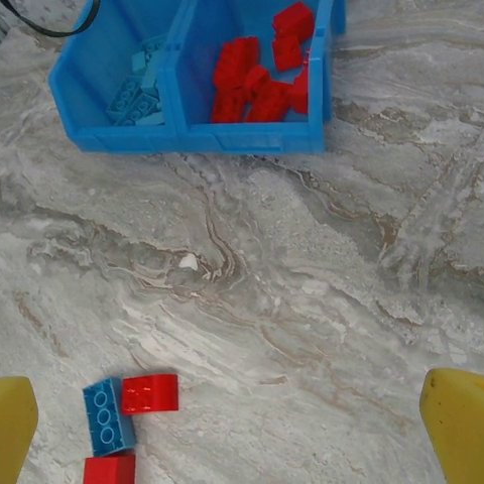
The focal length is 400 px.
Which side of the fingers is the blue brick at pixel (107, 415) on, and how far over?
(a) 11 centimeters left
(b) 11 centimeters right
(a)
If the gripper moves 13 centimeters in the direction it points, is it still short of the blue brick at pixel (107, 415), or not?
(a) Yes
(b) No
(a)
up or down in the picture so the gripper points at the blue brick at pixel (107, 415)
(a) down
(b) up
(a)
